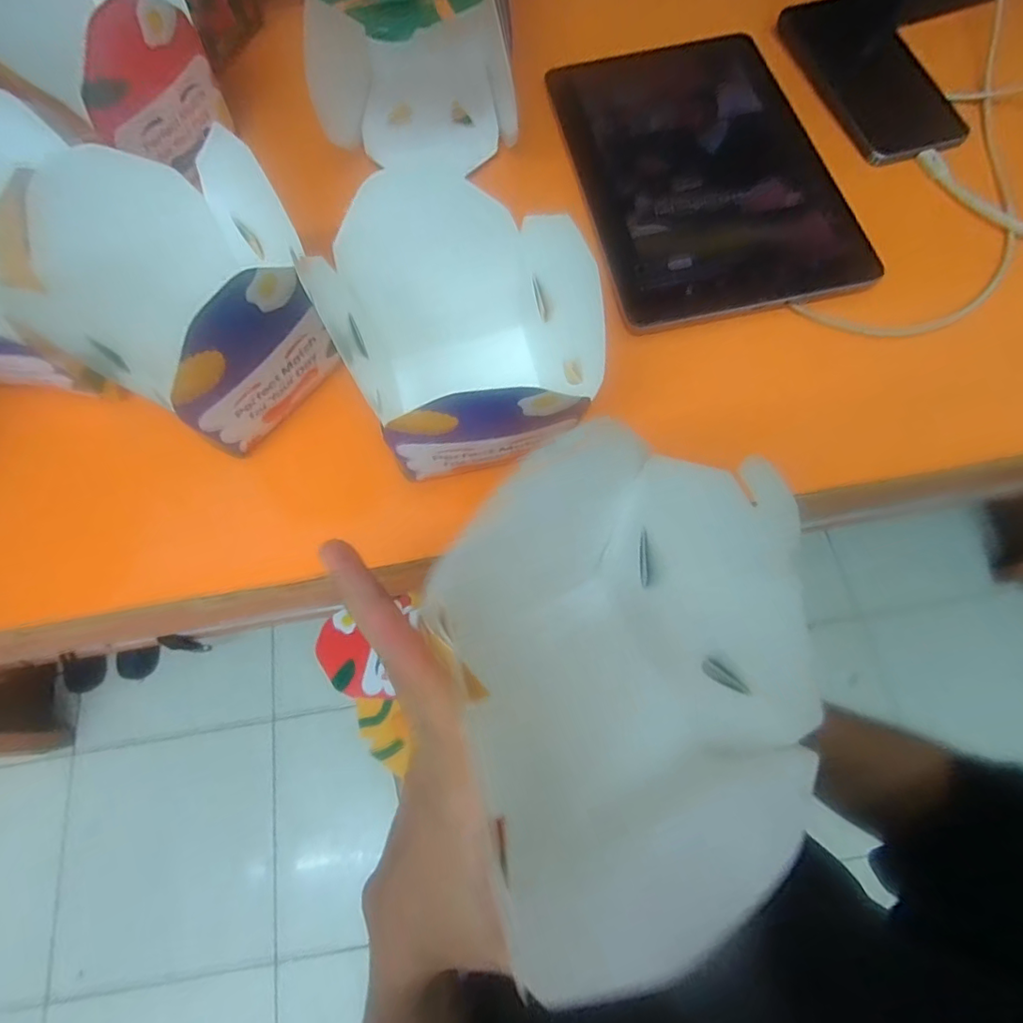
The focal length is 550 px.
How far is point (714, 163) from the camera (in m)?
0.382
